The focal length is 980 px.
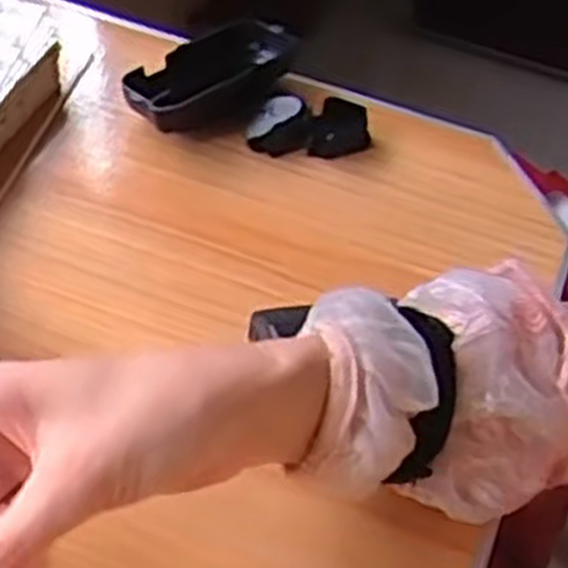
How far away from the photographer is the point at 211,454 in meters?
0.33

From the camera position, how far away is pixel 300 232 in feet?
1.79

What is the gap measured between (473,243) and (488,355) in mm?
177

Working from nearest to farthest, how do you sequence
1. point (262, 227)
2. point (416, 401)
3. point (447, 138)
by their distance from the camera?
point (416, 401) → point (262, 227) → point (447, 138)

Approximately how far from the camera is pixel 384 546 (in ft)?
1.40

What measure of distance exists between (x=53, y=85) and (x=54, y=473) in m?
0.35

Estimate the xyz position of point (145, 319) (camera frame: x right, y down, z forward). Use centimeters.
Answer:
(-7.0, 1.8, 49.8)

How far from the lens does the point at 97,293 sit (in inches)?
20.01

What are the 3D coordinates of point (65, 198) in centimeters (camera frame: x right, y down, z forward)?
(-12.3, -4.8, 55.2)

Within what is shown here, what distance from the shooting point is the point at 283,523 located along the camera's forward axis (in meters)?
0.43

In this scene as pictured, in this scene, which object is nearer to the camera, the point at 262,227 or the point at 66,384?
the point at 66,384

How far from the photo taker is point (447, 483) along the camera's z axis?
39.5 cm

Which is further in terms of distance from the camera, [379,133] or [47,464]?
[379,133]

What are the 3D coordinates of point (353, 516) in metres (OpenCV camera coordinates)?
(0.031, 0.103, 0.432)

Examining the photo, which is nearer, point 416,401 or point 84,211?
point 416,401

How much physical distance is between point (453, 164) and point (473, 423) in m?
0.24

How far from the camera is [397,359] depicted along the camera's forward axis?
0.36 metres

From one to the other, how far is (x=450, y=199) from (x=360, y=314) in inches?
8.55

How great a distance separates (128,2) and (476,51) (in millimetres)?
678

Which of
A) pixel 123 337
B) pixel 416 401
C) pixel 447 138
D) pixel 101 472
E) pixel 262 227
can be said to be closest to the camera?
pixel 101 472

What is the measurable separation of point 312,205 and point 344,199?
0.79 inches

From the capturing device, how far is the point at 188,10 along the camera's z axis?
1.76 m

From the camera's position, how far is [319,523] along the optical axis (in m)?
0.43
